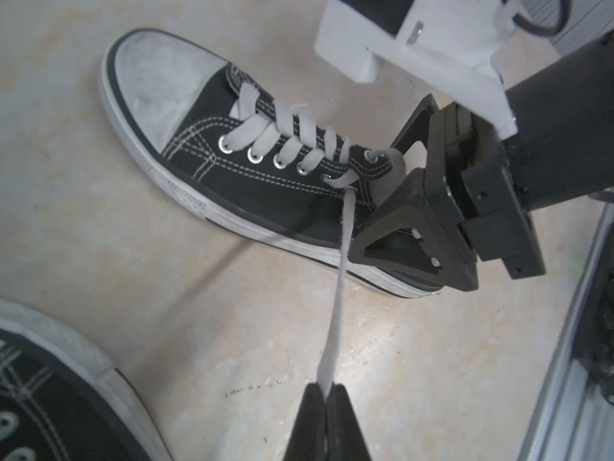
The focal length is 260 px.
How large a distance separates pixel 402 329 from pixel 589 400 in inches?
8.80

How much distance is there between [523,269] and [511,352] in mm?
177

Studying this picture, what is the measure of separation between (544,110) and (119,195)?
0.694ft

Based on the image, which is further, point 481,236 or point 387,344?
point 387,344

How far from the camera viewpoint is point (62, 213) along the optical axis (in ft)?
0.496

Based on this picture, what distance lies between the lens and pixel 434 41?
0.093 meters

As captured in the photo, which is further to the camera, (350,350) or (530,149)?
(350,350)

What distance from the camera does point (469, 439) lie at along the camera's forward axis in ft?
0.630

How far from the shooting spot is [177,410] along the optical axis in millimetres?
144

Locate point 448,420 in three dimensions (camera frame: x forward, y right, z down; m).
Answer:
(0.190, 0.111, 0.139)

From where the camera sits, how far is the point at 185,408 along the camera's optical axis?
5.71 inches

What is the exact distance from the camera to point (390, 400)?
180mm

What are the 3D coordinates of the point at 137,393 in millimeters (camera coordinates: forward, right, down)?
(140, -92, 83)

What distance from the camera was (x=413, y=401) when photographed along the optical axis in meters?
0.185

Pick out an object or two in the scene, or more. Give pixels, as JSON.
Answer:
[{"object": "white lace", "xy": [342, 275]}]

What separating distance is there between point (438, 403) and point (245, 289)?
16.9cm

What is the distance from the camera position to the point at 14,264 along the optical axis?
0.140 meters
